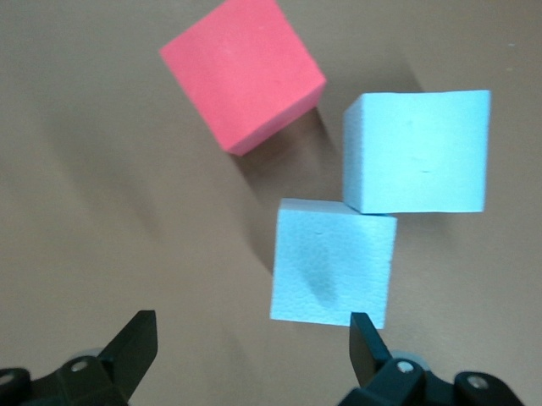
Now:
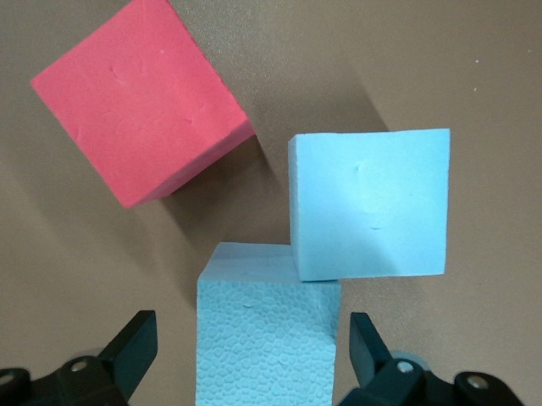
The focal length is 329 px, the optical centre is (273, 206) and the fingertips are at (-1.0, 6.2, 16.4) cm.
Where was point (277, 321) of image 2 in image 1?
[341, 246]
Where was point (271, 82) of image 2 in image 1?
[333, 64]
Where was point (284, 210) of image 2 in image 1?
[337, 172]
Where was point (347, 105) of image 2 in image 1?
[396, 81]
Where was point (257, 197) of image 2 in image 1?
[313, 164]
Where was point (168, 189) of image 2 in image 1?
[255, 141]
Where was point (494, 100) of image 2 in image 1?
[525, 77]
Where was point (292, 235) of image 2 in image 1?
[347, 187]
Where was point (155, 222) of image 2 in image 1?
[229, 180]
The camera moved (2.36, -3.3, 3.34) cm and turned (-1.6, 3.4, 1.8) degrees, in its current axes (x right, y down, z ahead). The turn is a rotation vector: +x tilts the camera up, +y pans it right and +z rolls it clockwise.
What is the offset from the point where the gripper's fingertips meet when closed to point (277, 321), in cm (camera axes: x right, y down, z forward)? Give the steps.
Match in image 1: (341, 246)
Lens distortion: small
Corrected for the turn = (341, 246) rotated by (1.6, -3.4, -1.8) degrees = (322, 235)
Shift in y = 235 − 321 = -86 px
Pixels from centre = 235 − 206 = 29 px
Depth = (focal length × move down − pixels from centre × move ahead) ÷ shift = (329 × (-3.3) − 29 × 3.34) ÷ (-86) = (-1085.7 − 96.86) ÷ (-86) = -1182.56 ÷ (-86) = 13.8 cm
Right of the camera = (x − centre x) × depth ÷ focal length = (277 − 273) × 13.8 ÷ 329 = 0.2 cm
Down from the camera = (y − centre y) × depth ÷ focal length = (321 − 206) × 13.8 ÷ 329 = 4.8 cm
From the fingertips = (right, down, depth) − fingertips = (0.2, 4.8, 13.8) − (-1.0, 6.2, 16.4) = (1.2, -1.4, -2.6) cm
Between the fingers? maybe
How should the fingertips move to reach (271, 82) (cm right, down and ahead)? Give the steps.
Match in image 1: (333, 64)
Lens distortion: small
Corrected for the turn = (333, 64) rotated by (1.6, -3.4, -1.8) degrees = (309, 53)
Shift in x = 309 − 271 = 38 px
Pixels from centre = 309 − 273 = 36 px
Depth = (focal length × move right − pixels from centre × move ahead) ÷ shift = (329 × 2.36 − 36 × 3.34) ÷ 38 = (776.44 − 120.24) ÷ 38 = 656.2 ÷ 38 = 17.3 cm
Right of the camera = (x − centre x) × depth ÷ focal length = (271 − 273) × 17.3 ÷ 329 = -0.1 cm
Down from the camera = (y − centre y) × depth ÷ focal length = (82 − 206) × 17.3 ÷ 329 = -6.5 cm
From the fingertips = (right, down, depth) − fingertips = (-0.1, -6.5, 17.3) − (-1.0, 6.2, 16.4) = (0.9, -12.7, 0.9) cm
Between the fingers? no
